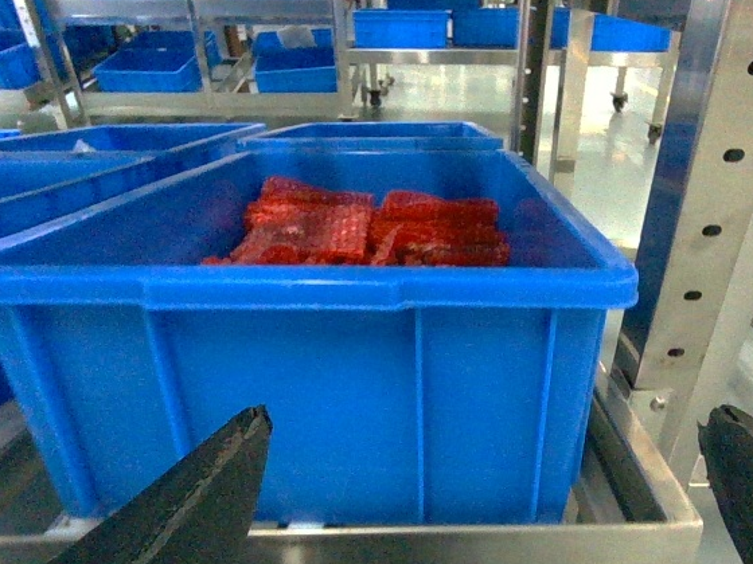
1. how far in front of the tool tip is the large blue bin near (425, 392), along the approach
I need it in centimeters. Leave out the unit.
14.5
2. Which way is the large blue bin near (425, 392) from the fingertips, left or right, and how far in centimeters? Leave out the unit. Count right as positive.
-1.5
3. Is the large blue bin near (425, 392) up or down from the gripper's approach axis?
down
